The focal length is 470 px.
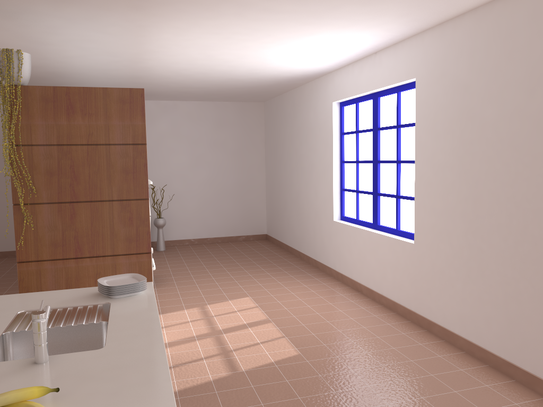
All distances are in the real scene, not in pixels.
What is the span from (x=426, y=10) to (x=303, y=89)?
10.9 feet

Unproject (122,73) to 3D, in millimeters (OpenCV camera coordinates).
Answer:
(-1729, -1508, 5447)

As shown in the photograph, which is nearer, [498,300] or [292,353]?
[498,300]

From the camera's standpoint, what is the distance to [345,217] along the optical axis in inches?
223

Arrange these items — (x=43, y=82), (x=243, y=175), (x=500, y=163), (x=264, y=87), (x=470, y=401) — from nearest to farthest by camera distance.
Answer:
(x=470, y=401) → (x=500, y=163) → (x=43, y=82) → (x=264, y=87) → (x=243, y=175)

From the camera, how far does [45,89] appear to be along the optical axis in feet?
10.5

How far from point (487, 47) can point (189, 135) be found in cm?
572

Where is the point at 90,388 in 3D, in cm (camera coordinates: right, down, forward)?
(-54, 56, 141)

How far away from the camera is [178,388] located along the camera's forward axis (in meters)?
3.06

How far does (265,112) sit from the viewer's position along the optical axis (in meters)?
8.38

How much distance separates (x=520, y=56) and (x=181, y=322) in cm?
340

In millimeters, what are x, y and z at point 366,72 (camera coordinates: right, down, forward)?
(976, -1340, 4821)

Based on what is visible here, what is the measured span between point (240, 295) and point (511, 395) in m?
2.89

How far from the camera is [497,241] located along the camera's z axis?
3.20 meters

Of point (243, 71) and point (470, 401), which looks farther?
point (243, 71)

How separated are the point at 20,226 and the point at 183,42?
6.62 feet

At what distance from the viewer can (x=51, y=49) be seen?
4241 millimetres

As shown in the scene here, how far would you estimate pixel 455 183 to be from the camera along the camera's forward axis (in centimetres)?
358

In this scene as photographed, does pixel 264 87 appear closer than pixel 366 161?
No

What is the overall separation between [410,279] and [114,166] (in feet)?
8.83

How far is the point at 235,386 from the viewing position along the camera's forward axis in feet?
10.1

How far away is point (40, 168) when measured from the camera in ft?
10.6

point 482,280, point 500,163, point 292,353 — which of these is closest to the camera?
point 500,163
